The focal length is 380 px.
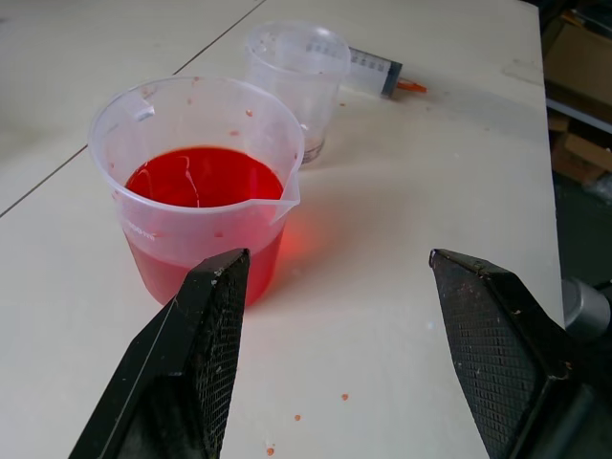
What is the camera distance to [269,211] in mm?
165

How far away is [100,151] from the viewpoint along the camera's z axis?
0.17 m

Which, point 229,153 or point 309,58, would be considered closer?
point 229,153

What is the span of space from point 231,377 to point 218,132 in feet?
0.54

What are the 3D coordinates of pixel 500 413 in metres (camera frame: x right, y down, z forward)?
(0.036, 0.034, 0.069)

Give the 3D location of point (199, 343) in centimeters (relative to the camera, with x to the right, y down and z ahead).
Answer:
(-1.8, 1.9, 6.4)

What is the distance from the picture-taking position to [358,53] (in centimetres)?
38.3

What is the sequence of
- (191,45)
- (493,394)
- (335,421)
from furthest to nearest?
(191,45) > (335,421) > (493,394)

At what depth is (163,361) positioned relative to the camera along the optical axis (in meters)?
0.06

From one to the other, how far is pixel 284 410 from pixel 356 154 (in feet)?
0.72

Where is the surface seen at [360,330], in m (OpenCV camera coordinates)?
(0.035, 0.061, 0.235)

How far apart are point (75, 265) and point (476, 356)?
0.23m

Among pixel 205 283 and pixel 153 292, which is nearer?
pixel 205 283

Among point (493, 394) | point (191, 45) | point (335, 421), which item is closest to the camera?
point (493, 394)

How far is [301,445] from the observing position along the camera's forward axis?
0.19 meters

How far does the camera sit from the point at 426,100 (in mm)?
409

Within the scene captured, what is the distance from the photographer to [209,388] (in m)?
0.07

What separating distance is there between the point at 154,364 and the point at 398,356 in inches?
7.67

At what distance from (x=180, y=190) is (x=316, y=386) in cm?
13.8

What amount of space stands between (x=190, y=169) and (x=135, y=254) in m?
0.06

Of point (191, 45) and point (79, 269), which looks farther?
point (191, 45)

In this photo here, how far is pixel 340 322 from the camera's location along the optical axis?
0.774ft

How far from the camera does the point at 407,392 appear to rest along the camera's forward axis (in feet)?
0.71
